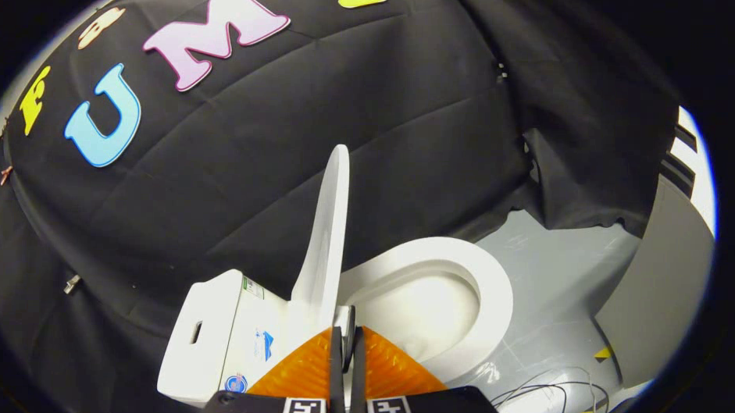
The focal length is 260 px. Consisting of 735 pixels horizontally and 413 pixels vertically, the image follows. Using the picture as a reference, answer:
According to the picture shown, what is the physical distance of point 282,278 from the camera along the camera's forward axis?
84.0 cm

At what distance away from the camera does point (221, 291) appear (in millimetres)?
468

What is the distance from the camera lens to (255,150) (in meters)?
0.641

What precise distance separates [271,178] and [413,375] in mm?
696

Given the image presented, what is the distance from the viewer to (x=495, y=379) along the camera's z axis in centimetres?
52.0

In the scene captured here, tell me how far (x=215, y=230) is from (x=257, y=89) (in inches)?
19.50

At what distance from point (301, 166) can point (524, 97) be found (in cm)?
84.6

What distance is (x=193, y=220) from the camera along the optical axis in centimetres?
65.1

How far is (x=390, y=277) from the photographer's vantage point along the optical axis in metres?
0.565

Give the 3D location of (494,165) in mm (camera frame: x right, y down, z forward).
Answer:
(497, -191, 911)

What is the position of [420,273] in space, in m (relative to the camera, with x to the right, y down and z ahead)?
(0.127, 0.178, 0.572)

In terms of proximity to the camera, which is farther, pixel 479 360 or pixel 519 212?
pixel 519 212

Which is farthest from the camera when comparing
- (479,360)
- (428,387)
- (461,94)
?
(461,94)

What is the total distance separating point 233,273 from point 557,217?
1245 mm

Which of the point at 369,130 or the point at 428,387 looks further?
the point at 369,130

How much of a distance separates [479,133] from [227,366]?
3.357 feet

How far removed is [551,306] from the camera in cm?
64.3

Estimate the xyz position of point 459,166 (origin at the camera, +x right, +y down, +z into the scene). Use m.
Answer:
(0.327, -0.166, 0.862)

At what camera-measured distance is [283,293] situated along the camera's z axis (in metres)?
0.870

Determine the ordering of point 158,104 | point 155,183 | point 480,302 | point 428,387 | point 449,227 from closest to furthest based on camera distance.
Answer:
1. point 428,387
2. point 480,302
3. point 158,104
4. point 155,183
5. point 449,227

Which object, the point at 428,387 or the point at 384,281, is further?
the point at 384,281

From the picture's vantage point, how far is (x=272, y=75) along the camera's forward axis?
1.852 ft

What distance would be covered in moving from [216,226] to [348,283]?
45.4 cm
